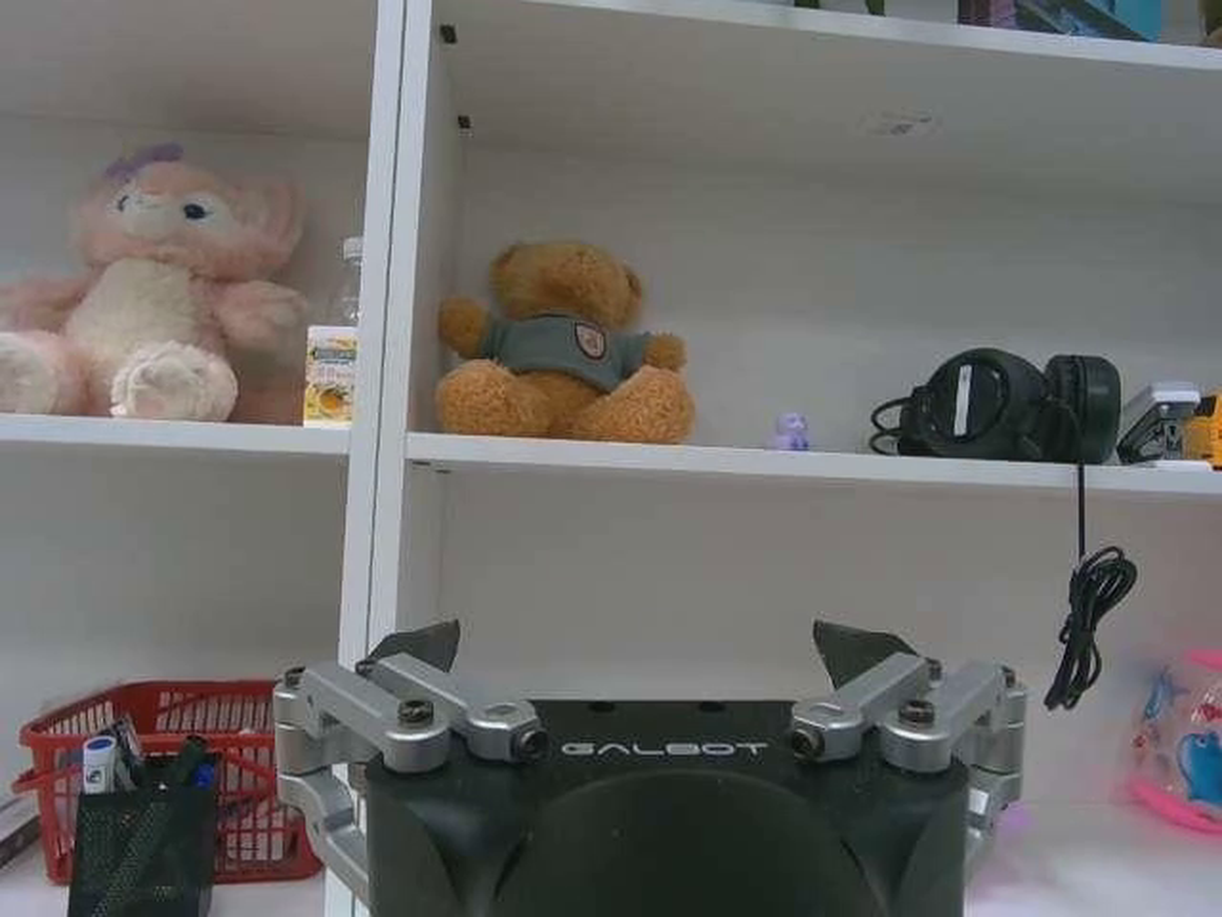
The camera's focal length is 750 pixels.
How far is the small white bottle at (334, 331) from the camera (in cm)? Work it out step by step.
Actual span: about 3.6 cm
Opposite edges: (308, 330), (355, 333)
Apparent span = sqrt((355 - 308)^2 + (333 - 330)^2) = 47 px
Depth = focal length * actual span / apparent span = 750 * 3.6 / 47 = 57.4 cm
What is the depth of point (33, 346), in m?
0.53
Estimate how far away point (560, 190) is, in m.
0.79
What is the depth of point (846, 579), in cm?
79.7
